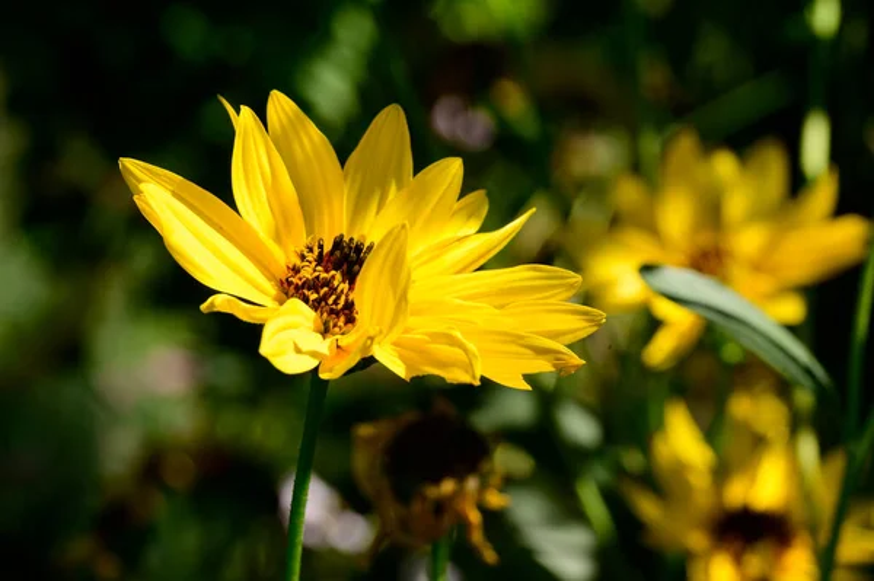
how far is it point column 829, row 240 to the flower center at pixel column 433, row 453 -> 0.114m
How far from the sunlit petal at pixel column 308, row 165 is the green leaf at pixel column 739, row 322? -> 0.072m
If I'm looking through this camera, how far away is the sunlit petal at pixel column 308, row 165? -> 0.252m
